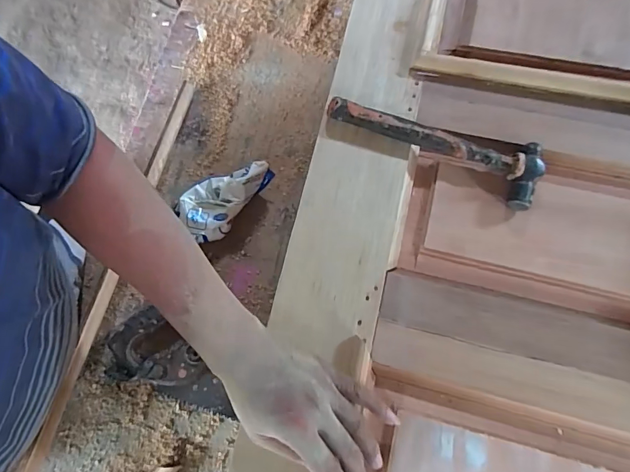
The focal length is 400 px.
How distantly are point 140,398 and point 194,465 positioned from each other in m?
0.107

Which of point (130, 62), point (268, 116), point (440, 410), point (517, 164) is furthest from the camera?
point (130, 62)

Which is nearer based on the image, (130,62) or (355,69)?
(355,69)

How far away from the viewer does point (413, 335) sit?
42.1cm

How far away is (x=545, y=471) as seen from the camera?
393mm

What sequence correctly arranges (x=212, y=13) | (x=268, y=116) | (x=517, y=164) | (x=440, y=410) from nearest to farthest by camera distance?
(x=440, y=410), (x=517, y=164), (x=268, y=116), (x=212, y=13)

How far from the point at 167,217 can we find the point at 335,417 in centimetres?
23.2

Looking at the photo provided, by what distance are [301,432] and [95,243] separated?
244 millimetres

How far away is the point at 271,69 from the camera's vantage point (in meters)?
0.655

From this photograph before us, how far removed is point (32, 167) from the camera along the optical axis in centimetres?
28.1

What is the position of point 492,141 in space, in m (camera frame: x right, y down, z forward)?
(0.204, -0.109, 0.493)

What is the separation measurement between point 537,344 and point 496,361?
0.146 feet

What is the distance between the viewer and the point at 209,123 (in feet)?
2.052

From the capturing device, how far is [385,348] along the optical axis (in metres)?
0.415

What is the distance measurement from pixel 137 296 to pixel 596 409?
1.757ft

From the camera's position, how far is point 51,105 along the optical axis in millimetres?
284

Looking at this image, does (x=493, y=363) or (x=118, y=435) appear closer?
(x=493, y=363)

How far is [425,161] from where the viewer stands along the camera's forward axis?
1.643ft

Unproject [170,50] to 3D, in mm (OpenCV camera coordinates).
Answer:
(-247, -315, 667)

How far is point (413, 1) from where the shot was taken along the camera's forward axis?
544mm

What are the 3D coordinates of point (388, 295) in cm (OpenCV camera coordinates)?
(7.6, 6.3, 43.4)

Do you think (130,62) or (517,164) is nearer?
(517,164)

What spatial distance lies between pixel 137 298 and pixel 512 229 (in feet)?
1.572
